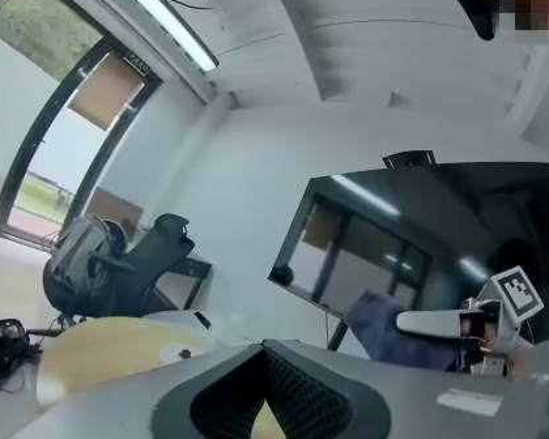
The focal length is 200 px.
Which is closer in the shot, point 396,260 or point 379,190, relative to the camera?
point 396,260

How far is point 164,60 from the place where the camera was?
1.840 m

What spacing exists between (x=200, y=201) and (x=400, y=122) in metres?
1.983

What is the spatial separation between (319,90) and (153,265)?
6.734 ft

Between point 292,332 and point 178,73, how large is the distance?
3.068m

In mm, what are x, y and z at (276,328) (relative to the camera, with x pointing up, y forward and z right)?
(-723, 1195, 22)

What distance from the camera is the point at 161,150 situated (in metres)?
2.213

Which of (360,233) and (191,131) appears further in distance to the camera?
(191,131)

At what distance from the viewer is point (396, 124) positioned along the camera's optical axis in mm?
1411

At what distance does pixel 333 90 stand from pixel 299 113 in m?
0.418

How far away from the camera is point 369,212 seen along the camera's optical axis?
2.761ft

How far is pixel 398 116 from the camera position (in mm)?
1438

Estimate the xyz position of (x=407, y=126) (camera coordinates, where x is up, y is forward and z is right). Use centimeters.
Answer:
(75.7, 137.1, 106.4)

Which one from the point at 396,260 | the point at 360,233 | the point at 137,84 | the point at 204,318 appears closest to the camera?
the point at 396,260

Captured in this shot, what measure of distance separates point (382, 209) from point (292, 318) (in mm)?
854

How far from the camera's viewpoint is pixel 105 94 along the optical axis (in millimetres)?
1628

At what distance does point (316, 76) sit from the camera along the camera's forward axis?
1.627 metres

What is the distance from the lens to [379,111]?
5.009 feet

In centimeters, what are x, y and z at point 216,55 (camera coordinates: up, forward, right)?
(190.6, 186.8, -62.6)

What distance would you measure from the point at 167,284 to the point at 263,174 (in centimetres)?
138.7

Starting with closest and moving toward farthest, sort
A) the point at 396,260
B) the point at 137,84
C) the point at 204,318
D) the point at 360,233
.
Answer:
the point at 396,260, the point at 360,233, the point at 204,318, the point at 137,84

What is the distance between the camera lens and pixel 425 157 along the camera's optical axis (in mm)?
783

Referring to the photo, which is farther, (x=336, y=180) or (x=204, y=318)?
(x=204, y=318)
